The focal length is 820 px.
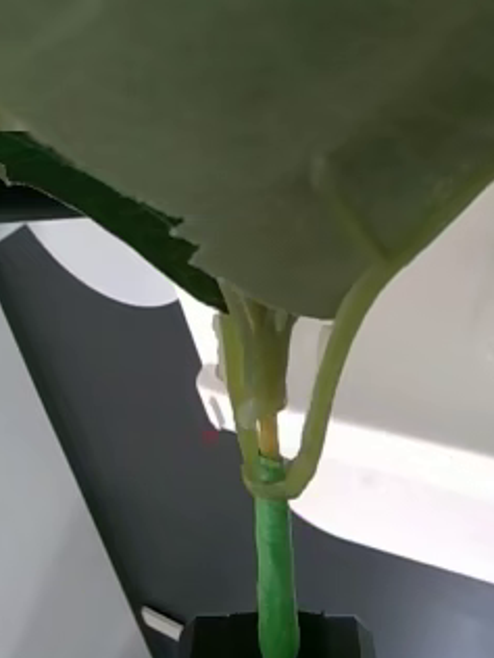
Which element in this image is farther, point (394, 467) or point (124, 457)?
point (124, 457)

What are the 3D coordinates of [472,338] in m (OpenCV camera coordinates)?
(0.059, 0.002, 0.215)

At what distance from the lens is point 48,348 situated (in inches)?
85.18

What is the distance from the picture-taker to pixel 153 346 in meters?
1.892

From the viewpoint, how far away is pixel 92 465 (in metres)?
2.406

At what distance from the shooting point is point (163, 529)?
237.6 centimetres

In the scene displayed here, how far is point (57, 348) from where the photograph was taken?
2136 millimetres

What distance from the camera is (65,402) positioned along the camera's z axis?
2282mm

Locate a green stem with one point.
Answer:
(272, 567)

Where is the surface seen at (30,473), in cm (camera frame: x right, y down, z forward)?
(-58.5, 38.6, 229.9)

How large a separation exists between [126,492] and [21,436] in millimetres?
337

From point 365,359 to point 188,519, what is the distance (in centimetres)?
209.9

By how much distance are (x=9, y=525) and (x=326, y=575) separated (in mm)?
854

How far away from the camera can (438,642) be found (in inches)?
75.02

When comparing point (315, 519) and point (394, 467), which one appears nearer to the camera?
point (394, 467)

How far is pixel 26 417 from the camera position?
2261 millimetres

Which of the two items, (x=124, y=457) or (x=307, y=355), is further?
(x=124, y=457)

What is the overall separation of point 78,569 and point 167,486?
519 mm
